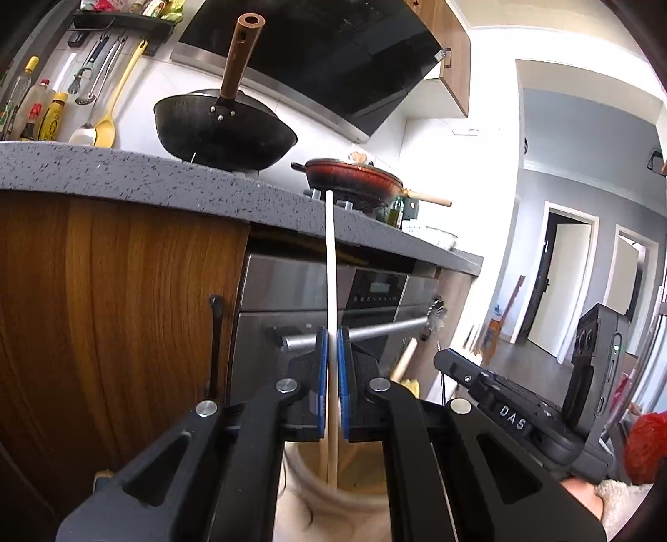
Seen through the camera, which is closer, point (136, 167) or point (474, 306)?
point (136, 167)

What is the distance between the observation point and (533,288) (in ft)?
9.084

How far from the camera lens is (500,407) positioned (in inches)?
4.49

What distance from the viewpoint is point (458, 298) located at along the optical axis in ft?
3.057

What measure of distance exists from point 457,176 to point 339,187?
74.0 cm

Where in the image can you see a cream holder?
(317, 480)

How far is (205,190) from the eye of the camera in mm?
214

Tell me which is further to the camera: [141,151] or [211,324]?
[141,151]

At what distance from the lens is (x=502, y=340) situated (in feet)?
9.514

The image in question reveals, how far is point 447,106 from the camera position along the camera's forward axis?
0.988 metres

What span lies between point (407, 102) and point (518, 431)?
1.448m

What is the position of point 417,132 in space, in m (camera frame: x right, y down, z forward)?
(0.495, -0.799, 1.237)

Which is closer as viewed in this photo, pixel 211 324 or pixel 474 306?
pixel 211 324

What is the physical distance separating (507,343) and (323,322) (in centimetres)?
353.6

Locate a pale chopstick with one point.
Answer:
[330,258]

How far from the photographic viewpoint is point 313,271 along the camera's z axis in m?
0.377

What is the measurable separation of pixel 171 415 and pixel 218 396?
0.080 m

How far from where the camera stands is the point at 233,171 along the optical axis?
20.21 inches

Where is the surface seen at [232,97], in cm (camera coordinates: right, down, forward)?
(-15.6, -28.3, 32.0)
